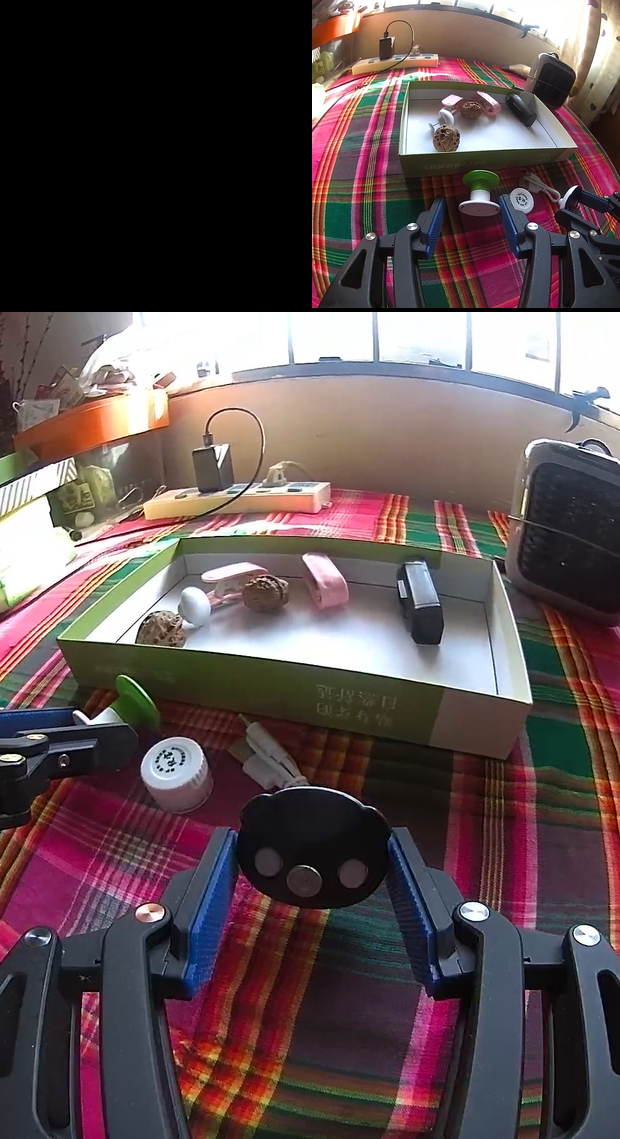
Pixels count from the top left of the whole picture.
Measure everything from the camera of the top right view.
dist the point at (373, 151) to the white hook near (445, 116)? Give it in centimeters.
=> 9.5 cm
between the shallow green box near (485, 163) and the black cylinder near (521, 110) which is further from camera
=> The black cylinder
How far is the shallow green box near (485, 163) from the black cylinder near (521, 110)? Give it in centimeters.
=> 14.0 cm
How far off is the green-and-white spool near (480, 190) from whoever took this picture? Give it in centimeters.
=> 11.7 cm
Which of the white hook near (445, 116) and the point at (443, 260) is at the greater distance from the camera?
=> The white hook near (445, 116)
